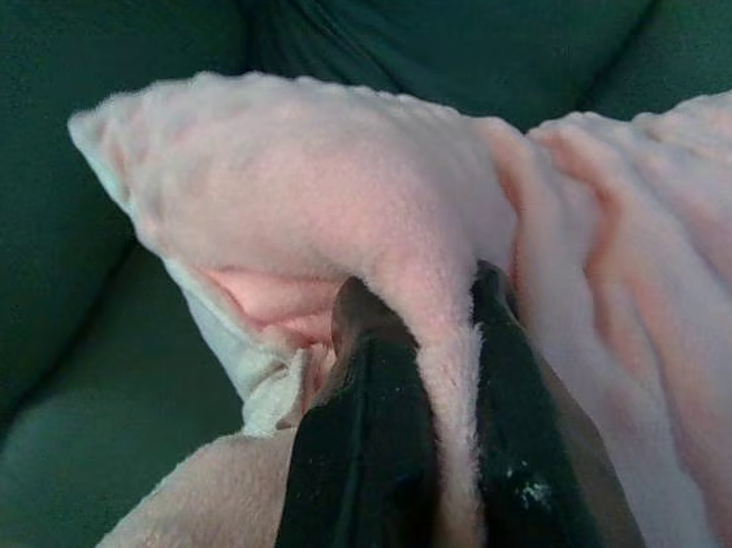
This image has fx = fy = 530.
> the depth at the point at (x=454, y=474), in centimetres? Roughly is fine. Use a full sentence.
From the viewpoint of this photo, the point at (x=454, y=474) is 6 cm away.
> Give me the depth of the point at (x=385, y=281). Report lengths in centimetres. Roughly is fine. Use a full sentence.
Along the camera's viewing axis, the point at (x=385, y=281) is 7 cm out.
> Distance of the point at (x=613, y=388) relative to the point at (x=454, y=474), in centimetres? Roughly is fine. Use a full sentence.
From the point at (x=454, y=474) to the point at (x=613, y=388) it is 4 cm.
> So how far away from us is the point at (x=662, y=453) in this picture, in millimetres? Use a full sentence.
Looking through the camera, the point at (x=662, y=453) is about 82 mm away.
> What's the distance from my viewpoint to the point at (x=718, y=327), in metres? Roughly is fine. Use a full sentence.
The point at (x=718, y=327) is at a depth of 0.10 m.
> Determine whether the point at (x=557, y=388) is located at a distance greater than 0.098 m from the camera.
no
